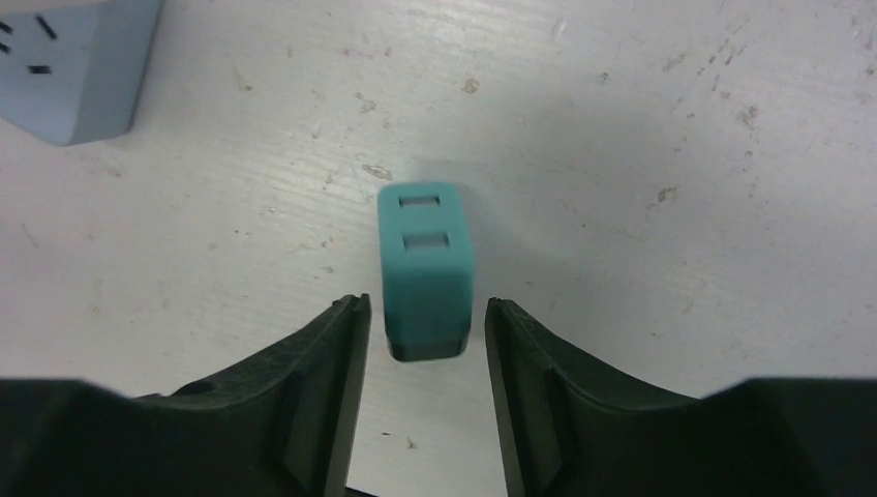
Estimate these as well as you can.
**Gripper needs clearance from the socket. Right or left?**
right

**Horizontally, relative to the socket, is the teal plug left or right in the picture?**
right

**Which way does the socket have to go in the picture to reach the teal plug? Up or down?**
down

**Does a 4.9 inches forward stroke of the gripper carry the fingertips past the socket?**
Yep

